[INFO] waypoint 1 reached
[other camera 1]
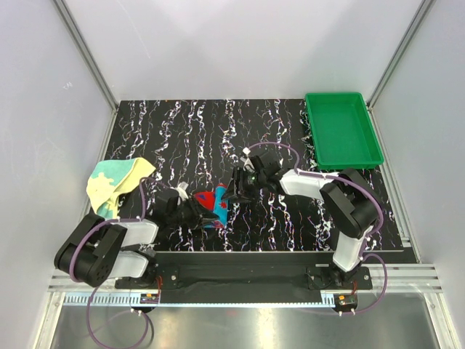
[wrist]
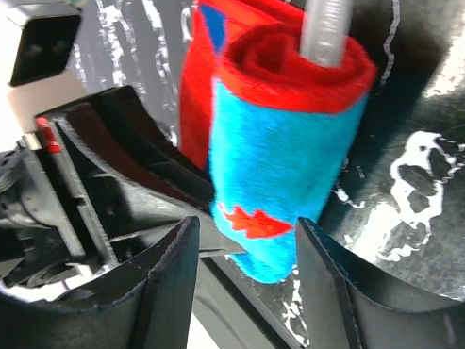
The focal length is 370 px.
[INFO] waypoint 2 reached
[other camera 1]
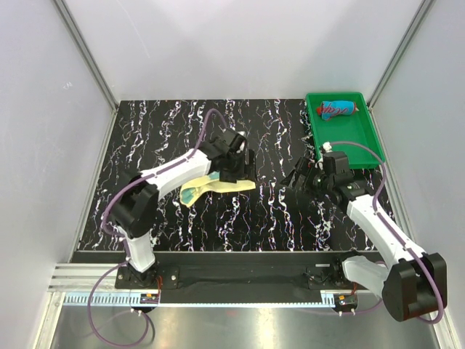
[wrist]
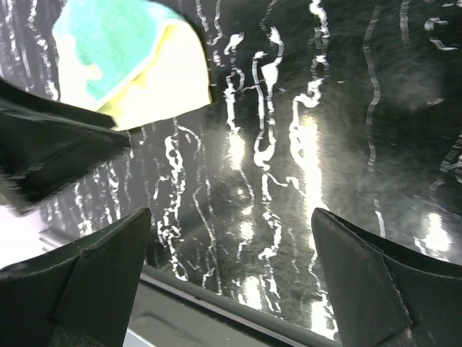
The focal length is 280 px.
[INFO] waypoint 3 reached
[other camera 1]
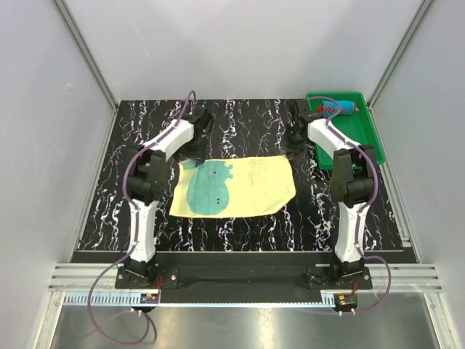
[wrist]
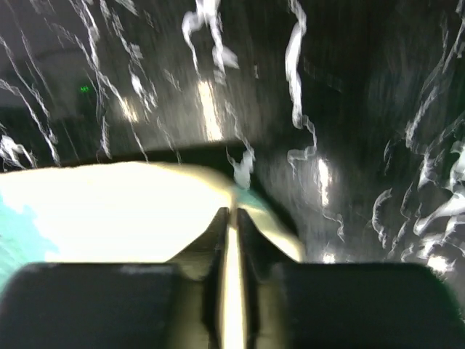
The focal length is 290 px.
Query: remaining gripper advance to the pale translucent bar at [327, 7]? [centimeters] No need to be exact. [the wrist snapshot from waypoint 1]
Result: ~4 centimeters
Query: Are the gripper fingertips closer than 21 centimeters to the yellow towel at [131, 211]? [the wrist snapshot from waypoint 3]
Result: Yes
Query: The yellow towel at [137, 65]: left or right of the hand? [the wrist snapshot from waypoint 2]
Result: Left
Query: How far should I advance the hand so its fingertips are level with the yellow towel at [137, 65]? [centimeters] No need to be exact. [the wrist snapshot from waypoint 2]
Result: ~23 centimeters
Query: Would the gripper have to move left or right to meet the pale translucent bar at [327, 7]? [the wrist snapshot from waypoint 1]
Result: Right
